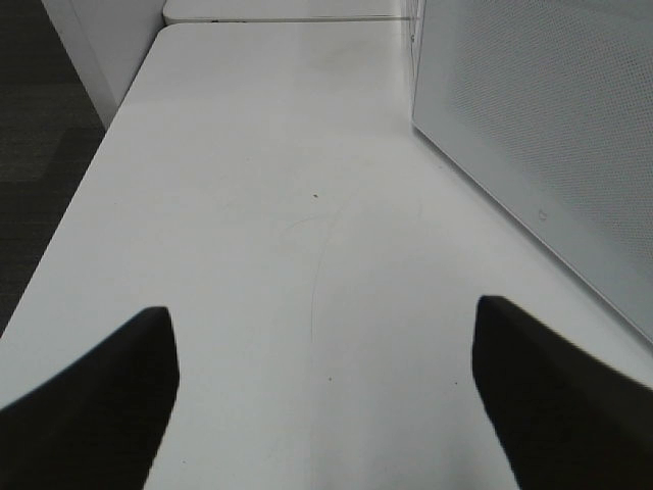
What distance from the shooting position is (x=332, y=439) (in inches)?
13.56

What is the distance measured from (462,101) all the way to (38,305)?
40.5cm

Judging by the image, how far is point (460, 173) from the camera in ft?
1.642

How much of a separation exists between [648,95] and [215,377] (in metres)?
0.340

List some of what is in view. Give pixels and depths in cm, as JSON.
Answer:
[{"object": "door", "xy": [551, 134], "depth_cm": 37.3}]

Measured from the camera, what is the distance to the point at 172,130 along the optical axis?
56.7cm

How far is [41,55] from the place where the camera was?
6.601ft

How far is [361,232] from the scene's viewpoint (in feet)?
1.505

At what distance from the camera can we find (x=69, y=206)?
19.65 inches

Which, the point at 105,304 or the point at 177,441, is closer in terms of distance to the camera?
the point at 177,441

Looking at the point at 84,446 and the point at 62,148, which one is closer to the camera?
the point at 84,446

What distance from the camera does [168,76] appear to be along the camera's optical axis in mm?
635

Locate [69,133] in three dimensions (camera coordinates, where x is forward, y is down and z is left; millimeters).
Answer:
(1690, -297, 847)

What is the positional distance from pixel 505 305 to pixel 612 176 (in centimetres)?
28.0

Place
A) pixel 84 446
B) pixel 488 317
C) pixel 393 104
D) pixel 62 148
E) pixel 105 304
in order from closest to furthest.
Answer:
pixel 84 446 → pixel 488 317 → pixel 105 304 → pixel 393 104 → pixel 62 148

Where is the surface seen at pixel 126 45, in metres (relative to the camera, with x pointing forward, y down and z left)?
(0.613, -0.214, 0.240)

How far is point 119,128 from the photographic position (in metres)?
0.573

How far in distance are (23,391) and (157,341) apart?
0.344m
